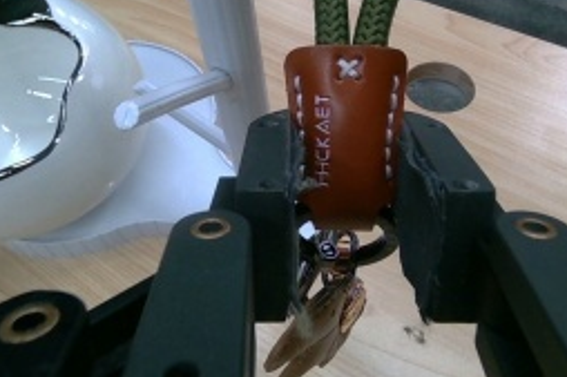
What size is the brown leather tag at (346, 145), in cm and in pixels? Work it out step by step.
True size ≈ 3.4 cm
Edges: (346, 45), (346, 228)
Size in the image = 228 − 45 = 183 px
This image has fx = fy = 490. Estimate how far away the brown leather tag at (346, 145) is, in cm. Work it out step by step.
Distance = focal length × true size / size in the image = 490 × 3.4 / 183 = 9.1 cm
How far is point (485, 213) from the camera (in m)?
0.073
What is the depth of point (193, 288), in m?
0.058
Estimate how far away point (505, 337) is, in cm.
6.9
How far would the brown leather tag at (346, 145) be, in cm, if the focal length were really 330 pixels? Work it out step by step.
Distance = focal length × true size / size in the image = 330 × 3.4 / 183 = 6.1 cm
